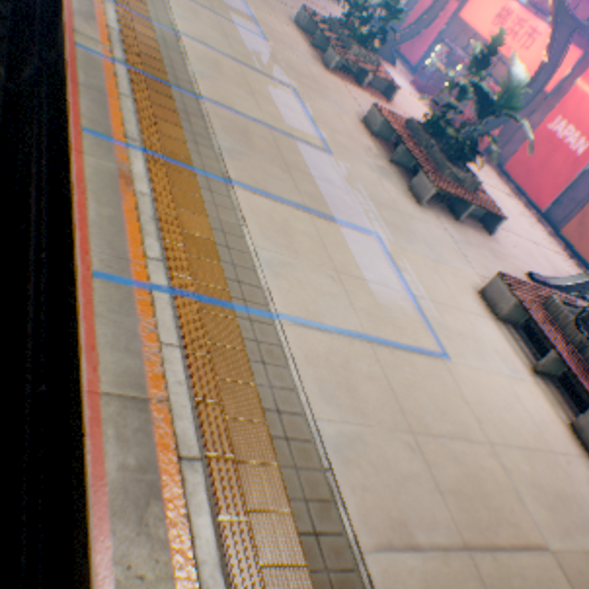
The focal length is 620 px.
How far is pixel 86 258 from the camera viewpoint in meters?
6.81

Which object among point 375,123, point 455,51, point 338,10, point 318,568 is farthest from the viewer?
point 338,10

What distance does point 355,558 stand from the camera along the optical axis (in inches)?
228

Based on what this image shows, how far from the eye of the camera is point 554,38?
18695 mm

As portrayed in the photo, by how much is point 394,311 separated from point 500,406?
214cm

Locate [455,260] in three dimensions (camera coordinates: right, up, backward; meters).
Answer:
(3.38, 0.71, -13.09)

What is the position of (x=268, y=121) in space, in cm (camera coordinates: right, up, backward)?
(-54, 358, -1297)

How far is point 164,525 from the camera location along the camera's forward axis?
4.99 meters

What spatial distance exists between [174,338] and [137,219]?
2017 millimetres

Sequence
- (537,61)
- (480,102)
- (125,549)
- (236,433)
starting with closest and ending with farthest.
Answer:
(125,549) < (236,433) < (480,102) < (537,61)

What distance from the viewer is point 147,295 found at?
692cm

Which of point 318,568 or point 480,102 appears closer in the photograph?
point 318,568

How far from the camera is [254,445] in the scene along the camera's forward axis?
6126mm

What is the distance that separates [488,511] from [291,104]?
10.5m

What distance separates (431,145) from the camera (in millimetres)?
15560

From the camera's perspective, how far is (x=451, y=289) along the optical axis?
11.8 metres

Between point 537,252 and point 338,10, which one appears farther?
point 338,10

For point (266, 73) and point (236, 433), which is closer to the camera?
point (236, 433)

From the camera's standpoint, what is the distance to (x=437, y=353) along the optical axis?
959 cm

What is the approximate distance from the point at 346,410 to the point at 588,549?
3730mm

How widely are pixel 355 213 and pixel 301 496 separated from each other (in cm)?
699

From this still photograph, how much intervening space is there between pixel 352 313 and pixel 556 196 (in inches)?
522

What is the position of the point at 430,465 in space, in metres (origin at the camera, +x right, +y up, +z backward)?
(1.62, -2.03, -7.42)
